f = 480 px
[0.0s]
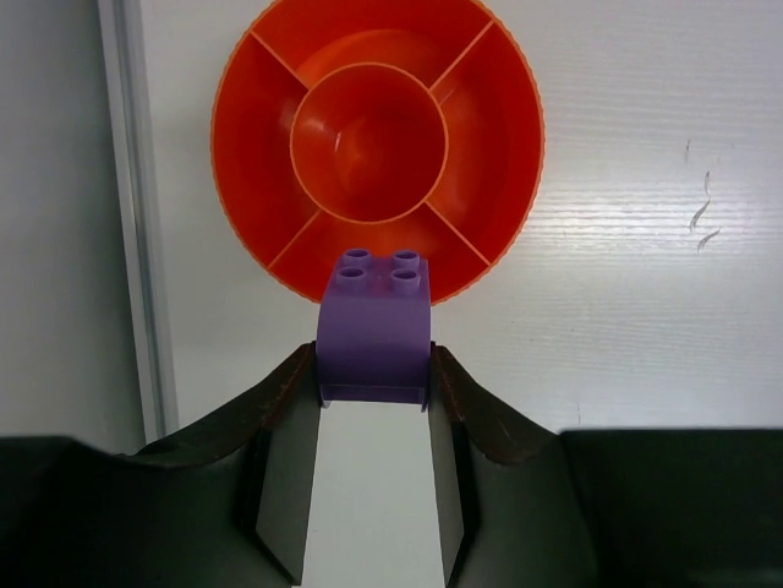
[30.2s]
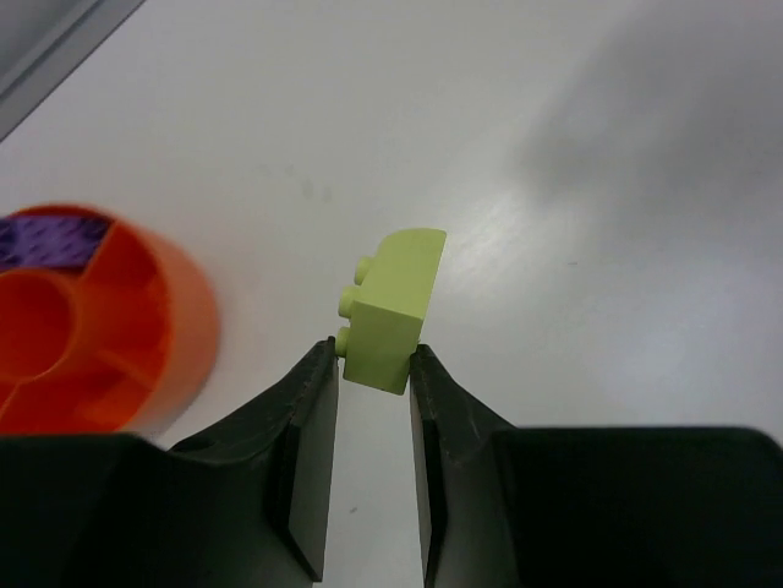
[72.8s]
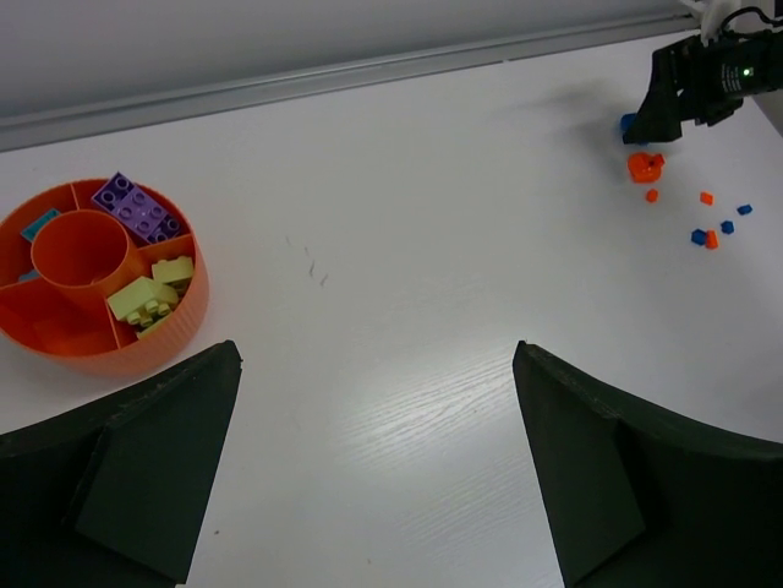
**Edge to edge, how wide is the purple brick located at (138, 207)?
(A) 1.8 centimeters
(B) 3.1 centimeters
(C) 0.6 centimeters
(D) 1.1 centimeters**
B

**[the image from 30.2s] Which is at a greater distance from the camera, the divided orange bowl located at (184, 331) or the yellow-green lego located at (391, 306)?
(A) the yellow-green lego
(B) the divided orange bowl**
B

